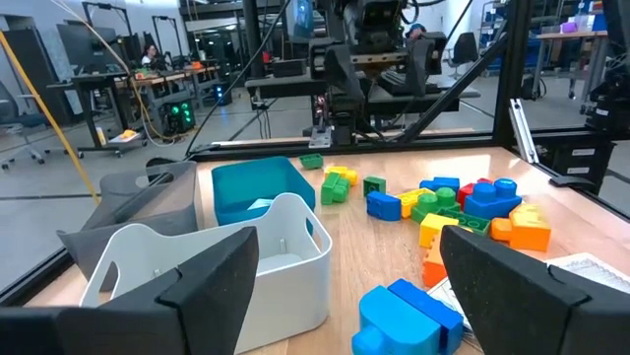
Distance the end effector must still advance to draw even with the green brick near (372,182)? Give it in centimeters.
~38.9 centimeters
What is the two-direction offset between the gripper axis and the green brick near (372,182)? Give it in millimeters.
right by 78 millimeters; down by 125 millimeters
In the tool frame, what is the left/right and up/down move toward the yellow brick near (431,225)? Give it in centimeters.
right by 12.6 centimeters; down by 12.5 centimeters
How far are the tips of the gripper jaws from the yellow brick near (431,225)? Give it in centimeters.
~30.2 centimeters
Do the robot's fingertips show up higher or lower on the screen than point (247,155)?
lower
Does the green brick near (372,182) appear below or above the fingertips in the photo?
above
